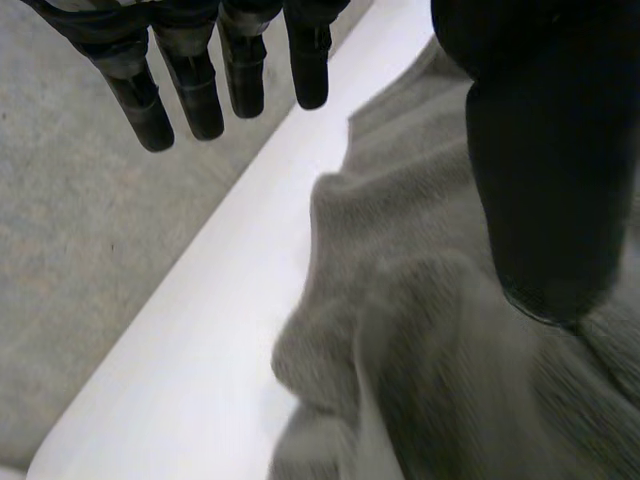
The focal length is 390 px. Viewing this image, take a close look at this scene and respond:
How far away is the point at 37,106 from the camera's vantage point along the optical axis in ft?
1.830

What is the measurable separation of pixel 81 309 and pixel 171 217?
0.206 metres

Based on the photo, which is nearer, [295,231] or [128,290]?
[295,231]

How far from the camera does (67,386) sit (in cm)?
63.4

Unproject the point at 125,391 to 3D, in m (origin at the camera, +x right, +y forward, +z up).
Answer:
(-0.277, 0.552, -0.210)

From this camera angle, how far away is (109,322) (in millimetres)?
656

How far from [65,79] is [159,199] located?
217mm

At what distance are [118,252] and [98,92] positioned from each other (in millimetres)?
252

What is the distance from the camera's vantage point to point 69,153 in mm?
589

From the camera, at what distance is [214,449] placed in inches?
14.59

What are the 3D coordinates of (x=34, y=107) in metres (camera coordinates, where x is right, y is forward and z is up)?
(-0.409, 0.556, 0.194)

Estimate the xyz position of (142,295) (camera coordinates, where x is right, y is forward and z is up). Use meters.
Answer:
(-0.310, 0.679, -0.091)

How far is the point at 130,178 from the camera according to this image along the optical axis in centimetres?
64.2

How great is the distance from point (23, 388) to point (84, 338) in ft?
0.348

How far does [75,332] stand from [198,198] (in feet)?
0.974

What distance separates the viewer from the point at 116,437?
0.496 meters

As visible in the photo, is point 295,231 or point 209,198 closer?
point 295,231

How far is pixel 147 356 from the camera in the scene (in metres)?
0.571

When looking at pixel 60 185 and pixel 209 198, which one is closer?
pixel 60 185

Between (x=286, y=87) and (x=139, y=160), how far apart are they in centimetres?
31.4

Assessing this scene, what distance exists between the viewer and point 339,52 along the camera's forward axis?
2.661ft
